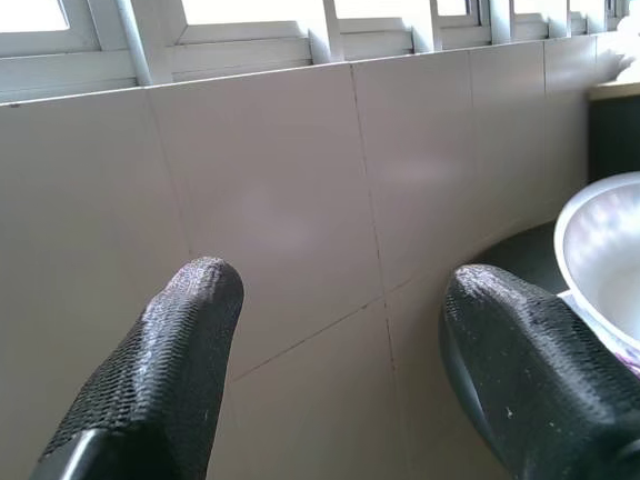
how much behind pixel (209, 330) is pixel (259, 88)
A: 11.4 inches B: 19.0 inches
A
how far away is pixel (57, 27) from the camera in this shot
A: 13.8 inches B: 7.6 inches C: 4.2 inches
A
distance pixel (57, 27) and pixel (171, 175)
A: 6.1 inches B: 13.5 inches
A
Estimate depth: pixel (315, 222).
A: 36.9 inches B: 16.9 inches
B
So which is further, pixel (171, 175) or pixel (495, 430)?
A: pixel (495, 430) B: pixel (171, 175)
B
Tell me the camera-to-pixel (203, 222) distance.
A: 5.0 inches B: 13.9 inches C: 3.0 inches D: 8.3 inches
B
